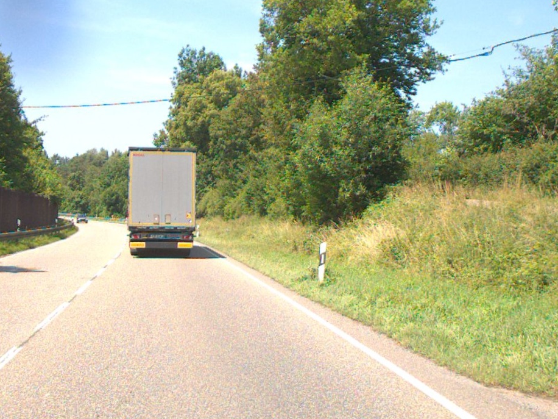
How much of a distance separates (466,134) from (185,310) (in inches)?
1677

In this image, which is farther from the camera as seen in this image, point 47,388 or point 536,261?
point 536,261

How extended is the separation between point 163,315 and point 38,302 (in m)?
3.34

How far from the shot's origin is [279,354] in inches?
433

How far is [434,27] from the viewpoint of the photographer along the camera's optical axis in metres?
49.4

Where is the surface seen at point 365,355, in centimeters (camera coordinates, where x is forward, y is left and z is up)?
(1110, -96, -155)

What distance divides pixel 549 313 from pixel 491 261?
8.95m

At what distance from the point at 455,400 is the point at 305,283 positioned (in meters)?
12.8

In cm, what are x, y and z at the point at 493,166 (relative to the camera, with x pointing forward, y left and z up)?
(5043, -1074, 203)

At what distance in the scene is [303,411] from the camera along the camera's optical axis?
26.0ft

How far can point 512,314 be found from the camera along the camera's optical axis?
11921 mm

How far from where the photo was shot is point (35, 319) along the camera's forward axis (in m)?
14.2

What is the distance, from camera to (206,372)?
9644mm

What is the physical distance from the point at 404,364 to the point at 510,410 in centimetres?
234

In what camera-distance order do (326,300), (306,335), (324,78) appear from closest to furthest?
1. (306,335)
2. (326,300)
3. (324,78)

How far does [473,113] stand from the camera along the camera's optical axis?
184ft

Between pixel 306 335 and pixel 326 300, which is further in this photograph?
pixel 326 300

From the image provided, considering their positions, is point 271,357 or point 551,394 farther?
point 271,357

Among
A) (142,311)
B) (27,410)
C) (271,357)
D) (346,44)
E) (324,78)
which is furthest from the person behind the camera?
(324,78)

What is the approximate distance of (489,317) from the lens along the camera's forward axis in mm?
12059

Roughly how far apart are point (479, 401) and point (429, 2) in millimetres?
42979

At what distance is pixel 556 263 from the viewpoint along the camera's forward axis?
55.6 ft

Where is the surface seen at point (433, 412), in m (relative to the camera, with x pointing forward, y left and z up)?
(7.90, -1.22, -1.53)
